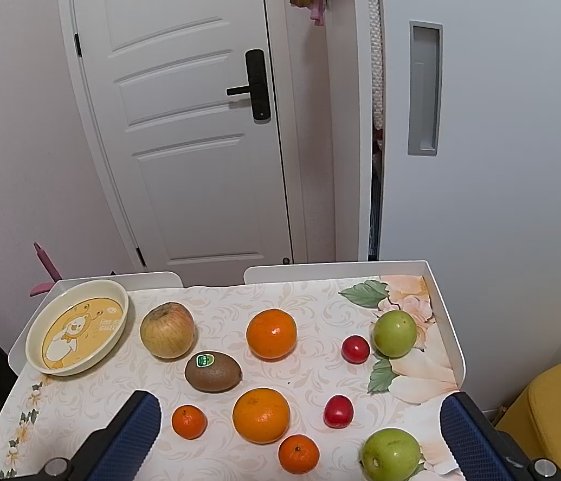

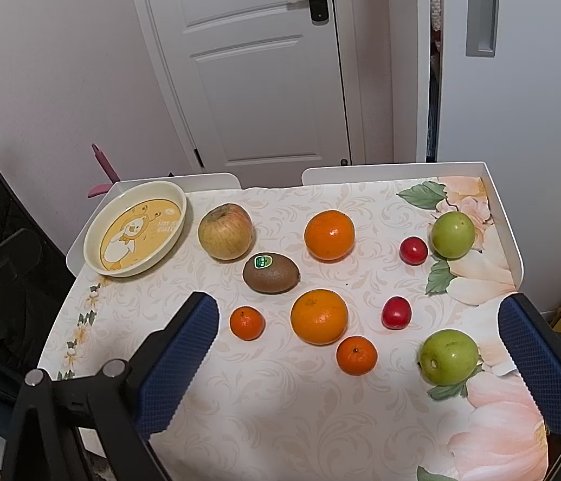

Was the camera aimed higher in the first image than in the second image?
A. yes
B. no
A

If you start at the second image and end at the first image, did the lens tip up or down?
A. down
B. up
B

